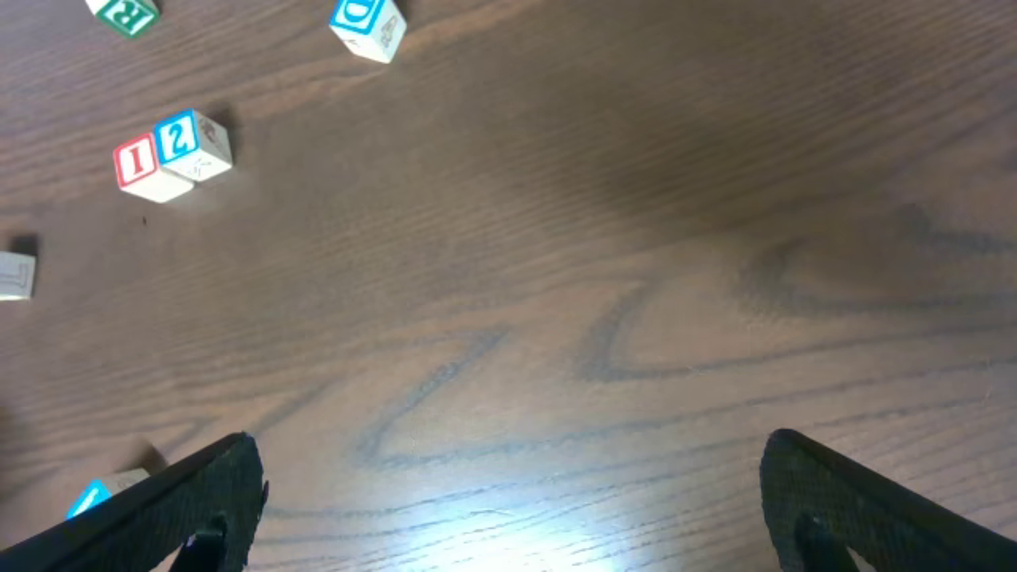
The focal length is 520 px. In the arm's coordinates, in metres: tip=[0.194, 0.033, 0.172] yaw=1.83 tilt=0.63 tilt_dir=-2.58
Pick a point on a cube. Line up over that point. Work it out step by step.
Cube: pixel (193, 137)
Where the gripper would land: (580, 409)
Offset right in the picture ≈ -0.228 m
Offset up in the picture ≈ 0.159 m
Picture right, in the arm's axes = (cos(yaw), sin(yaw)) = (cos(1.83), sin(1.83)) = (-0.256, 0.967)
Picture up, in the arm's axes = (-sin(yaw), cos(yaw)) = (-0.967, -0.256)
Move = offset right * picture right + offset up * picture up = -0.228 * (-0.256, 0.967) + 0.159 * (-0.967, -0.256) = (-0.095, -0.261) m
Goal = tip + move = (0.194, 0.033) + (-0.095, -0.261) = (0.099, -0.228) m
Length of the move = sqrt((-0.095)^2 + (-0.261)^2) = 0.278 m
Lined up to begin with (within 0.02 m)? 0.278 >= 0.02, so no
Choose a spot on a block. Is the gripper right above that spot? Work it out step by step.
Block: pixel (146, 180)
Where the gripper would land: (580, 409)
Offset right in the picture ≈ -0.263 m
Offset up in the picture ≈ 0.135 m
Picture right, in the arm's axes = (cos(yaw), sin(yaw)) = (cos(1.83), sin(1.83)) = (-0.256, 0.967)
Picture up, in the arm's axes = (-sin(yaw), cos(yaw)) = (-0.967, -0.256)
Move = offset right * picture right + offset up * picture up = -0.263 * (-0.256, 0.967) + 0.135 * (-0.967, -0.256) = (-0.063, -0.289) m
Goal = tip + move = (0.194, 0.033) + (-0.063, -0.289) = (0.131, -0.256) m
Length of the move = sqrt((-0.063)^2 + (-0.289)^2) = 0.296 m
Lined up (within 0.02 m)? 0.296 >= 0.02, so no
